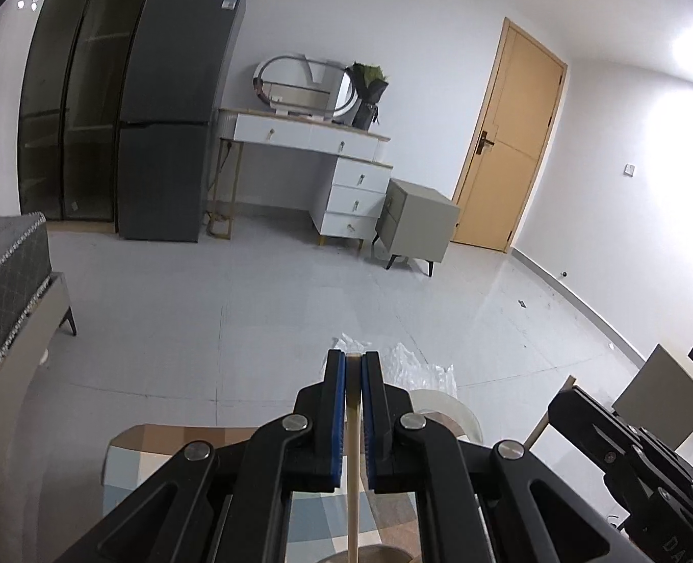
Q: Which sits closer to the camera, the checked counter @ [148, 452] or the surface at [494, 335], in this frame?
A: the checked counter @ [148, 452]
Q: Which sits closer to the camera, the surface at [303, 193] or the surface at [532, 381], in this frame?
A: the surface at [532, 381]
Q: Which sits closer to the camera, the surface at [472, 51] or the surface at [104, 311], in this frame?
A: the surface at [104, 311]
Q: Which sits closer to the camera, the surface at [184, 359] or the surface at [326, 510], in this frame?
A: the surface at [326, 510]
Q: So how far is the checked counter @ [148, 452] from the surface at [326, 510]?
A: 25.1 cm
